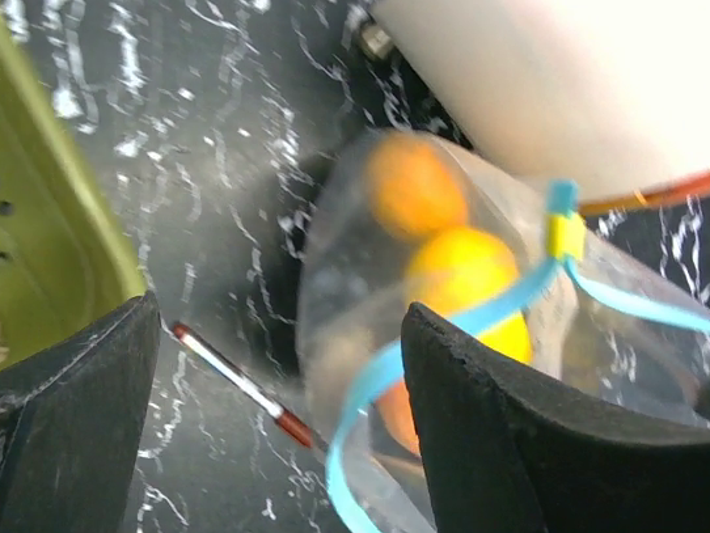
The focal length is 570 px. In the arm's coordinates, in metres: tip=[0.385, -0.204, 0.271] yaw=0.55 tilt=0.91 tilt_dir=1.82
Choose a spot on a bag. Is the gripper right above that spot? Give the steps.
Bag: at (435, 235)
Spot straight below the gripper: (153, 260)
Gap right in the image ≈ 0.143 m
Gap up in the image ≈ 0.018 m
Image right, in the arm's axes = (cos(yaw), sin(yaw)) = (cos(0.55), sin(0.55)) = (0.853, 0.523)
Image up, in the arm's axes = (-sin(yaw), cos(yaw)) = (-0.523, 0.853)
Move = gap right * image right + gap up * image up = 0.143 * (0.853, 0.523) + 0.018 * (-0.523, 0.853) = (0.113, 0.090) m
New position = tip + move = (0.385, -0.204) + (0.113, 0.090) = (0.498, -0.114) m
Distance to move = sqrt(0.113^2 + 0.090^2) = 0.144 m
Lined up (within 0.02 m)? 0.144 >= 0.02, so no
